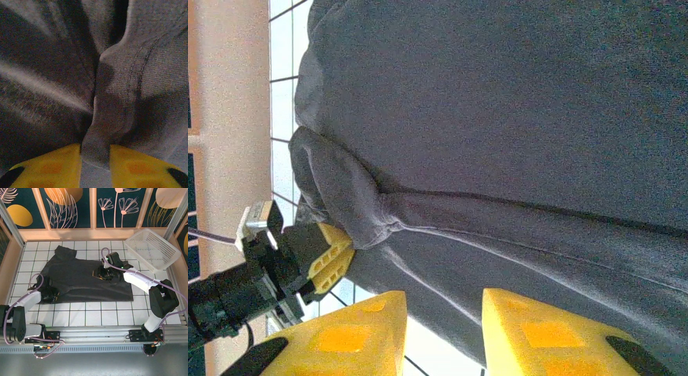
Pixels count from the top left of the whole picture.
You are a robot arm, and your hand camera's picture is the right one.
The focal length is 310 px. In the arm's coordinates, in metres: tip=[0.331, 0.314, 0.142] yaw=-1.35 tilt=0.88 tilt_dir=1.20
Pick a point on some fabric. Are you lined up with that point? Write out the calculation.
Fabric: at (516, 102)
Going straight down, the gripper lands at: (593, 244)
Offset right in the image ≈ -0.048 m
Offset up in the image ≈ 0.092 m
Image right, in the arm's axes = (cos(yaw), sin(yaw)) = (cos(-1.35), sin(-1.35)) = (0.219, -0.976)
Image up, in the arm's axes = (-sin(yaw), cos(yaw)) = (0.976, 0.219)
Move = offset right × image right + offset up × image up = -0.048 × (0.219, -0.976) + 0.092 × (0.976, 0.219) = (0.079, 0.067) m
Target = tip + move = (0.331, 0.314) + (0.079, 0.067) = (0.410, 0.381) m
Length of the move = √(0.079² + 0.067²) = 0.104 m
Lined up (within 0.02 m)? 0.104 ≥ 0.02, so no
